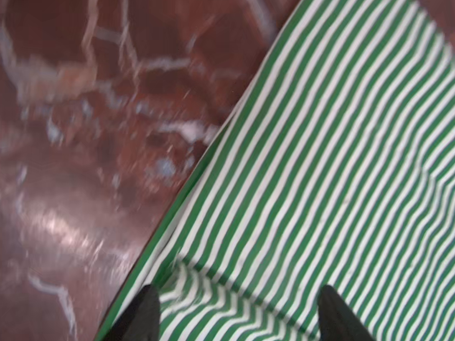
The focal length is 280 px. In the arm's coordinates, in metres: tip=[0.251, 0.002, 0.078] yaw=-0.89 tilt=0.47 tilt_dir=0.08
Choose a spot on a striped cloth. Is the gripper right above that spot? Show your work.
Striped cloth: pixel (366, 182)
Spot straight below the gripper: (205, 228)
Offset right in the image ≈ 0.106 m
Offset up in the image ≈ 0.018 m
Image right, in the arm's axes = (cos(yaw), sin(yaw)) = (cos(-0.89), sin(-0.89)) = (0.629, -0.777)
Image up, in the arm's axes = (-sin(yaw), cos(yaw)) = (0.777, 0.629)
Move = offset right × image right + offset up × image up = 0.106 × (0.629, -0.777) + 0.018 × (0.777, 0.629) = (0.081, -0.071) m
New position = tip + move = (0.251, 0.002) + (0.081, -0.071) = (0.332, -0.069) m
Distance to move = √(0.081² + (-0.071)²) = 0.108 m
Lined up (within 0.02 m)? 0.108 ≥ 0.02, so no
